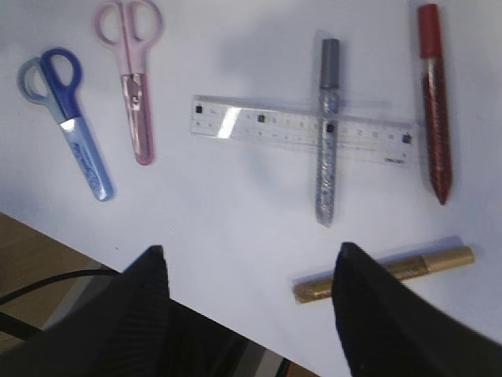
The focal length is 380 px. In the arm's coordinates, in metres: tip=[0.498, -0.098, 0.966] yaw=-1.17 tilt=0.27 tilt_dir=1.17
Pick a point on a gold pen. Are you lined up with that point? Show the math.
Gold pen: pixel (416, 266)
Spot straight below the gripper: (288, 154)
Error right in the picture ≈ 0.093 m
Error up in the picture ≈ -0.074 m
Picture right, in the arm's axes = (cos(yaw), sin(yaw)) = (cos(-1.17), sin(-1.17)) = (0.390, -0.921)
Picture up, in the arm's axes = (-sin(yaw), cos(yaw)) = (0.921, 0.390)
Move = error right × picture right + error up × picture up = 0.093 × (0.390, -0.921) + (-0.074) × (0.921, 0.390) = (-0.032, -0.115) m
Target = tip + move = (0.498, -0.098) + (-0.032, -0.115) = (0.466, -0.213) m
Length of the move = √((-0.032)² + (-0.115)²) = 0.119 m
Lined up (within 0.02 m)? 0.119 ≥ 0.02, so no
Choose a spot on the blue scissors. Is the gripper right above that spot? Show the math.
Blue scissors: pixel (60, 101)
Spot straight below the gripper: (288, 154)
Error right in the picture ≈ -0.180 m
Error up in the picture ≈ 0.037 m
Picture right, in the arm's axes = (cos(yaw), sin(yaw)) = (cos(-1.17), sin(-1.17)) = (0.390, -0.921)
Picture up, in the arm's axes = (-sin(yaw), cos(yaw)) = (0.921, 0.390)
Move = error right × picture right + error up × picture up = -0.180 × (0.390, -0.921) + 0.037 × (0.921, 0.390) = (-0.036, 0.180) m
Target = tip + move = (0.498, -0.098) + (-0.036, 0.180) = (0.462, 0.082) m
Length of the move = √((-0.036)² + 0.180²) = 0.184 m
Lined up (within 0.02 m)? 0.184 ≥ 0.02, so no
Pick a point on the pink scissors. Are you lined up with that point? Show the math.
Pink scissors: pixel (129, 49)
Spot straight below the gripper: (288, 154)
Error right in the picture ≈ -0.124 m
Error up in the picture ≈ 0.076 m
Picture right, in the arm's axes = (cos(yaw), sin(yaw)) = (cos(-1.17), sin(-1.17)) = (0.390, -0.921)
Picture up, in the arm's axes = (-sin(yaw), cos(yaw)) = (0.921, 0.390)
Move = error right × picture right + error up × picture up = -0.124 × (0.390, -0.921) + 0.076 × (0.921, 0.390) = (0.022, 0.144) m
Target = tip + move = (0.498, -0.098) + (0.022, 0.144) = (0.520, 0.046) m
Length of the move = √(0.022² + 0.144²) = 0.146 m
Lined up (within 0.02 m)? 0.146 ≥ 0.02, so no
